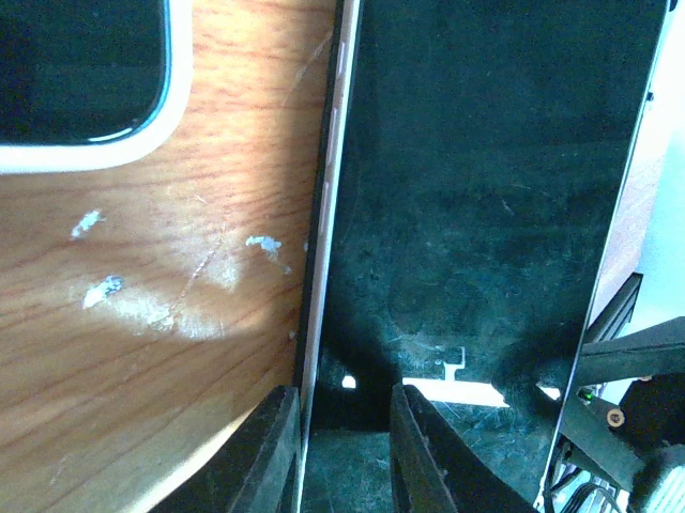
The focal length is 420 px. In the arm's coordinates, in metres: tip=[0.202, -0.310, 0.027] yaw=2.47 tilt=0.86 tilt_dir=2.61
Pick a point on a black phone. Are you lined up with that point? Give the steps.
Black phone: at (478, 134)
Spot straight below the gripper: (319, 396)
Offset right in the picture ≈ 0.034 m
Offset up in the picture ≈ 0.059 m
Picture right, in the arm's axes = (cos(yaw), sin(yaw)) = (cos(2.47), sin(2.47)) = (-0.783, 0.622)
Picture up, in the arm's axes = (-sin(yaw), cos(yaw)) = (-0.622, -0.783)
Move = offset right × picture right + offset up × picture up = 0.034 × (-0.783, 0.622) + 0.059 × (-0.622, -0.783) = (-0.063, -0.025) m
New position = tip + move = (0.202, -0.310) + (-0.063, -0.025) = (0.139, -0.335) m
Length of the move = √((-0.063)² + (-0.025)²) = 0.068 m
Lined up (within 0.02 m)? 0.068 ≥ 0.02, so no
